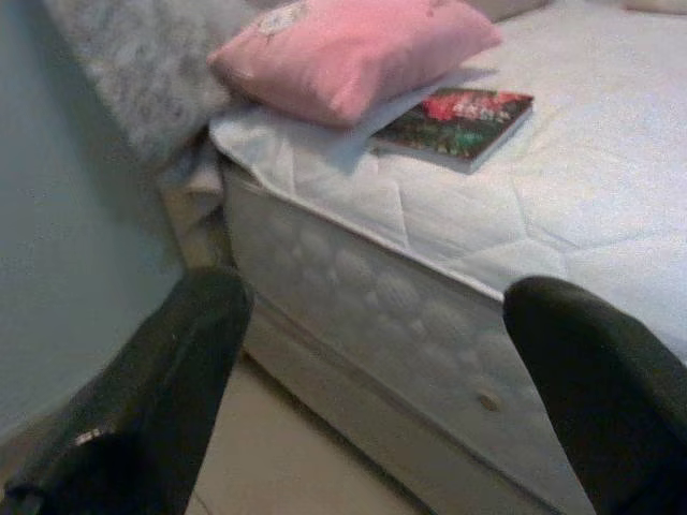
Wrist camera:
how far is pixel (534,49) from pixel (333,187) in real life
56.4 cm

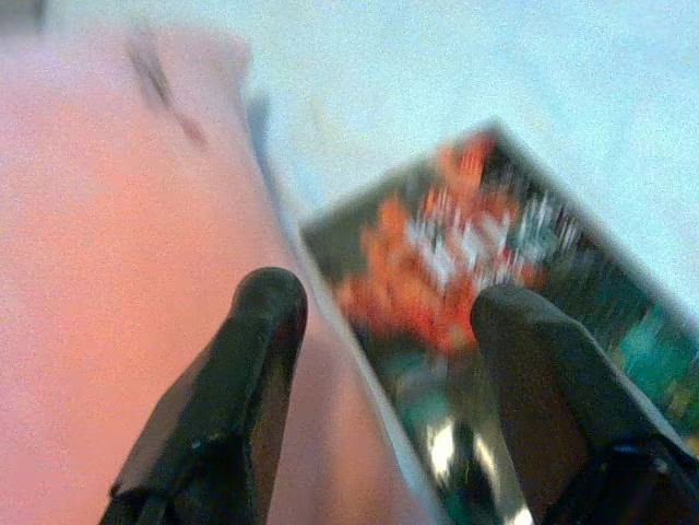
how far is pixel (619,216) from pixel (132,91) in real life
25.5 cm

